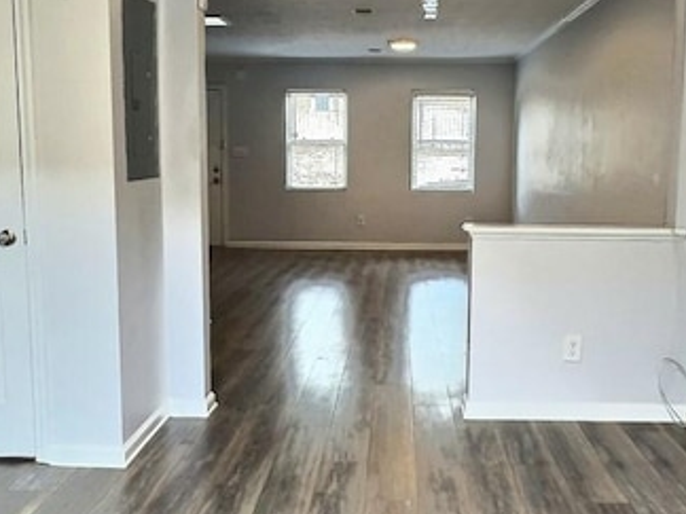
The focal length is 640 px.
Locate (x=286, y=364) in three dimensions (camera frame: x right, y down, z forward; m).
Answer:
(-0.33, 0.65, 3.96)

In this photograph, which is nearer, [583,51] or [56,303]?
[56,303]

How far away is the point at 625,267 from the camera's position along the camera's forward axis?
117 inches

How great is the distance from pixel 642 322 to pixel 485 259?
805mm

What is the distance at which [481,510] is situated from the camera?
2.33 meters

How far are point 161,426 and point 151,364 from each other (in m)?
0.31

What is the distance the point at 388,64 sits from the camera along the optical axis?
26.2 ft

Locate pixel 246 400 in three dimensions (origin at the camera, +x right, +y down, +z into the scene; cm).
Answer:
(-49, 74, 340)

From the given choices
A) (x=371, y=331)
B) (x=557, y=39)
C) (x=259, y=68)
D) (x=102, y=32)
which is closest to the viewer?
(x=102, y=32)

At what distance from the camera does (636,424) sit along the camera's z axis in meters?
3.03

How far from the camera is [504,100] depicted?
800 centimetres

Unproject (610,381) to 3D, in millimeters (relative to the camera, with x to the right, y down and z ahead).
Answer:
(1297, 598, 3065)

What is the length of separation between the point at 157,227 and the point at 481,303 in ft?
5.12

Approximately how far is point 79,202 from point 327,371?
1802 mm

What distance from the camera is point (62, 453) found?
9.00 feet

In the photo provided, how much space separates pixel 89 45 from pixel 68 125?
12.6 inches

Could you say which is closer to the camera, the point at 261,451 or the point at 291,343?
the point at 261,451

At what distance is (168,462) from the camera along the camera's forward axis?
2.76 m

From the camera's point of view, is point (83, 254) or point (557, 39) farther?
point (557, 39)

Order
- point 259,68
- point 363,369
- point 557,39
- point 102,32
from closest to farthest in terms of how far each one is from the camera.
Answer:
point 102,32, point 363,369, point 557,39, point 259,68

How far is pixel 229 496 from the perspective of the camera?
248 centimetres

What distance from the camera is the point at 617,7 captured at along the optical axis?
4.19 meters

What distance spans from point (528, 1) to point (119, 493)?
4.10 metres
